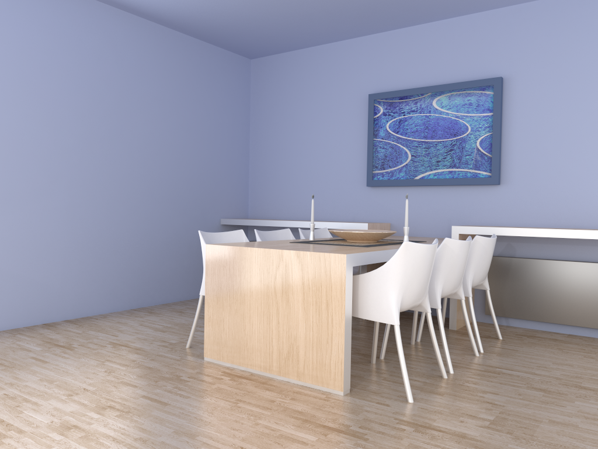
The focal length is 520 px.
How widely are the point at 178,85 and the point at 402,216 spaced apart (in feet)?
8.39

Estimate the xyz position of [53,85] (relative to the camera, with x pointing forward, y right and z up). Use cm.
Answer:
(413, -196, 111)

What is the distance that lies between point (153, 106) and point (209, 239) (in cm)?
197

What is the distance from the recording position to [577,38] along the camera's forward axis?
4.07 meters

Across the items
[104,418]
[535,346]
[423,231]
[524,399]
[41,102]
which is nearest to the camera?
[104,418]

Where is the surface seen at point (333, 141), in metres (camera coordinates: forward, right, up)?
(5.40, 0.36, 0.87)

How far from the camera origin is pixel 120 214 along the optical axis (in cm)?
467

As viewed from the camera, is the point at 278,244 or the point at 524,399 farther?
the point at 278,244

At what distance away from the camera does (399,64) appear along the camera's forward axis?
495cm

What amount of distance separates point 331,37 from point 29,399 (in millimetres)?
4194

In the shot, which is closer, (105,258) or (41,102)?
(41,102)

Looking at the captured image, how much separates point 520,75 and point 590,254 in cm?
156

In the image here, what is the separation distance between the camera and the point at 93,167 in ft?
14.6

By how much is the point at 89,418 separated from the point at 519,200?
3.60 metres

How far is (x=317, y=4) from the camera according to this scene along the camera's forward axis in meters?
4.41

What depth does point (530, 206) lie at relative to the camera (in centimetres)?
428

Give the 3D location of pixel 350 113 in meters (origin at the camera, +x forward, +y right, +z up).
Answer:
(5.27, 0.53, 1.13)

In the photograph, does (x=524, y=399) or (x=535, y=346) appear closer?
(x=524, y=399)

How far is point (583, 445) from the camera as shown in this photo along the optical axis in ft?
6.92

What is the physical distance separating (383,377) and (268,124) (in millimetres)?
3673

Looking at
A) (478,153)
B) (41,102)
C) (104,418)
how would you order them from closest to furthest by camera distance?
(104,418) < (41,102) < (478,153)

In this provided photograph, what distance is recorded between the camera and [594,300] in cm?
395

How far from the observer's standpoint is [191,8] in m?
4.55
